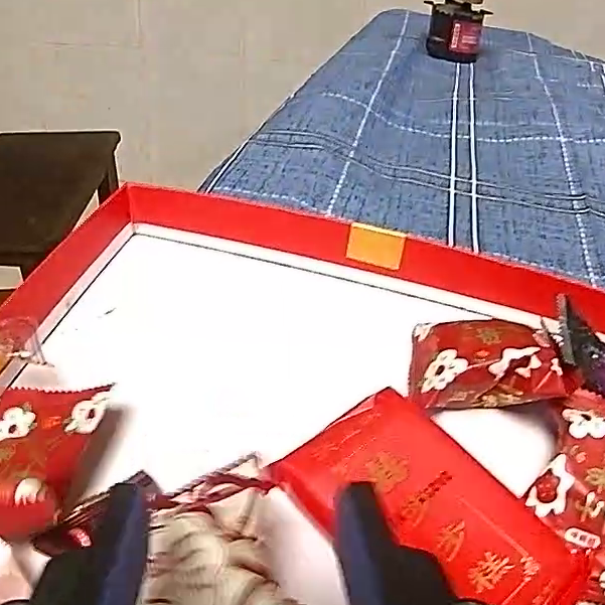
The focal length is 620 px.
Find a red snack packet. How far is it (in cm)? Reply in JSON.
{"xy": [474, 361], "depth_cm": 20.4}
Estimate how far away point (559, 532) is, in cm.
17.8
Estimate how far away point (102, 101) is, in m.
1.67
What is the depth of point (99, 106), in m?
1.69
